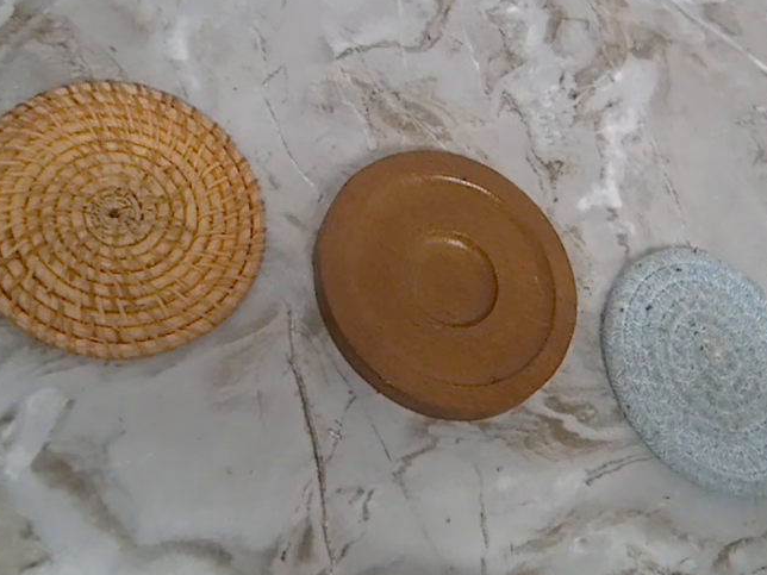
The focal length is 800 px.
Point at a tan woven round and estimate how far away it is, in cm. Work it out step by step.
Location: (108, 206)
Endpoints: (24, 328), (197, 112)
Size in the image = sqrt((197 - 24)^2 + (328 - 112)^2) = 277 px
Real size: about 10.4 cm
Distance = focal length * real size / size in the image = 800 * 10.4 / 277 = 30.0 cm
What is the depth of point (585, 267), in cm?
35.6
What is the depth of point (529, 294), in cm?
33.1
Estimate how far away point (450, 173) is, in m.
0.339
